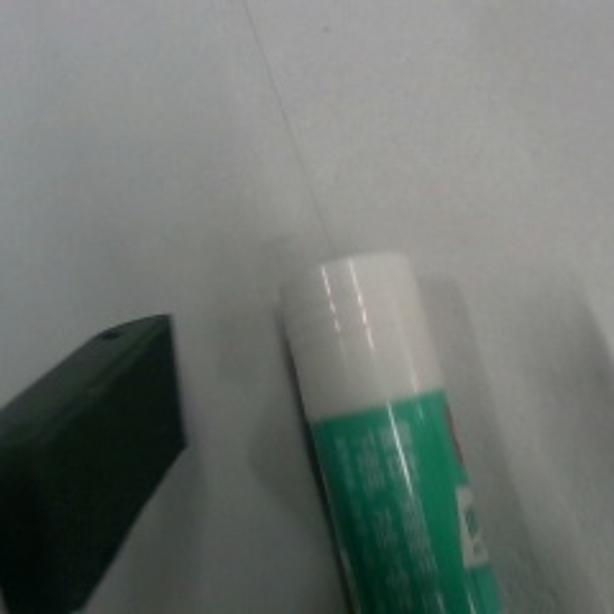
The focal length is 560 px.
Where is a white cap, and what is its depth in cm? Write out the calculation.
Location: (349, 303)
Edge pixels: (338, 263), (377, 406)
Apparent span = √((377 − 338)² + (406 − 263)²) = 148 px
Actual span ≈ 2.6 cm
Depth = focal length × actual span / apparent span = 560 × 2.6 / 148 = 9.8 cm
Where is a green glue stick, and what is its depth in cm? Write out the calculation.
Location: (395, 479)
Edge pixels: (320, 462), (451, 427)
Apparent span = √((451 − 320)² + (462 − 427)²) = 136 px
Actual span ≈ 2.4 cm
Depth = focal length × actual span / apparent span = 560 × 2.4 / 136 = 9.9 cm
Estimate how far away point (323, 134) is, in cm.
12.4
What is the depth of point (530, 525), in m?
0.113
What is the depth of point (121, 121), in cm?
12.4
